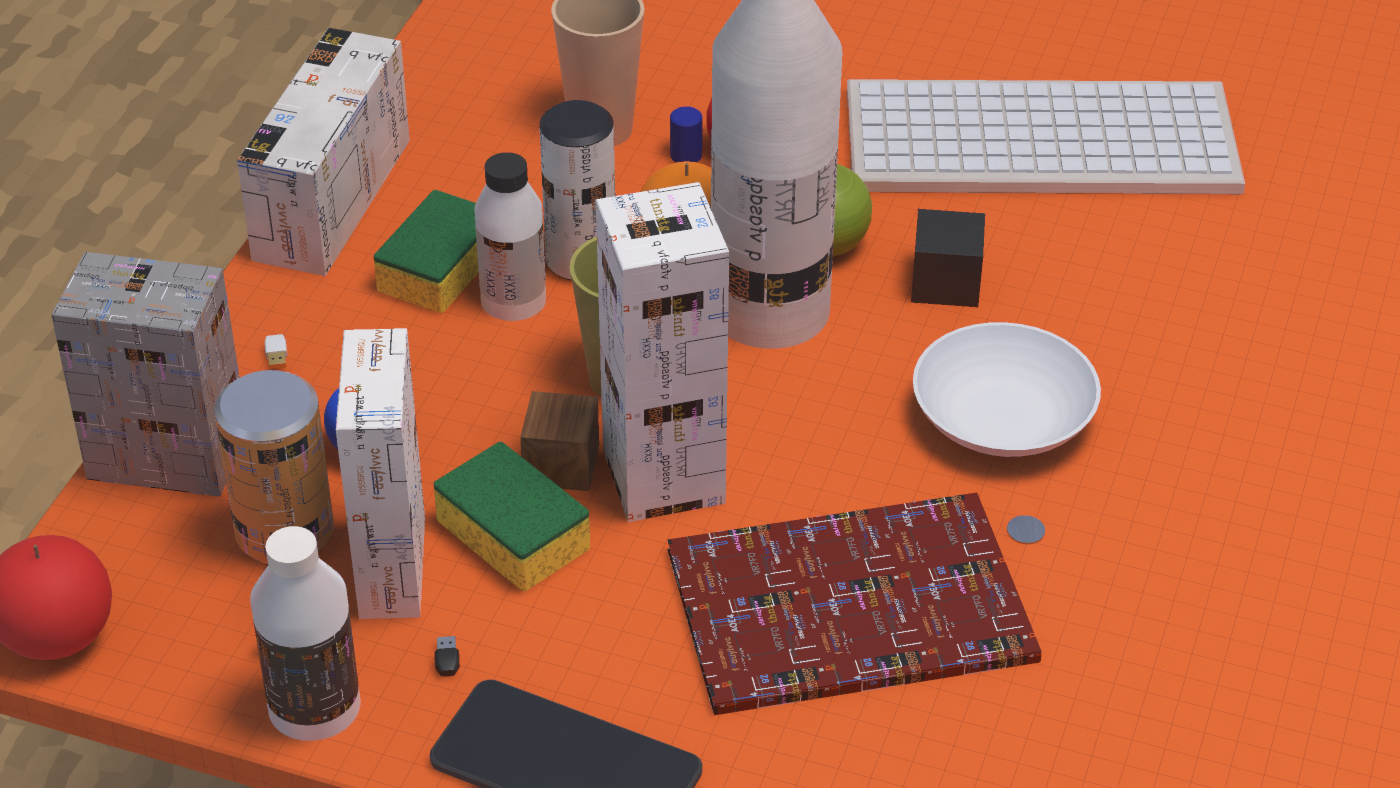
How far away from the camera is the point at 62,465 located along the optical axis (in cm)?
289.7

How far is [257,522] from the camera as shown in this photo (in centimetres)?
176.2

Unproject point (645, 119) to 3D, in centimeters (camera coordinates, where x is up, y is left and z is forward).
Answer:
(21.8, 4.3, 214.7)

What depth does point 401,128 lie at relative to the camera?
210.1 cm

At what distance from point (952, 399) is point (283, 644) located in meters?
0.53

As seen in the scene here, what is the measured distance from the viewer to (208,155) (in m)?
3.29

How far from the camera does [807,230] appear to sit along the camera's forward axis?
1883 mm

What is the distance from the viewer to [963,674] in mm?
1724

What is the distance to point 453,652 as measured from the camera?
5.657 ft

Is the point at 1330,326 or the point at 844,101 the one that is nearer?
the point at 1330,326

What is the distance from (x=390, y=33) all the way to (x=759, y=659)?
1.92m

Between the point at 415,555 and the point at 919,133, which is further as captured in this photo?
the point at 919,133

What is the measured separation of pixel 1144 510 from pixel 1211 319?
0.21m

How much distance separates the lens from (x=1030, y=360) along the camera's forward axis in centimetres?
192.1

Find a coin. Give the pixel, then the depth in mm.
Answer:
(1026,529), 1816 mm

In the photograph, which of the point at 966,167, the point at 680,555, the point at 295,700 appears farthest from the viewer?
the point at 966,167

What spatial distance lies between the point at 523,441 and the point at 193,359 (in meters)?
0.23

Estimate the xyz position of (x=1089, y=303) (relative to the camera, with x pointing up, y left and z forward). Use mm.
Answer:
(67, -287, 1987)

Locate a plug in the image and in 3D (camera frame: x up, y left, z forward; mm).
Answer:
[447, 656], at (-167, 161, 1722)
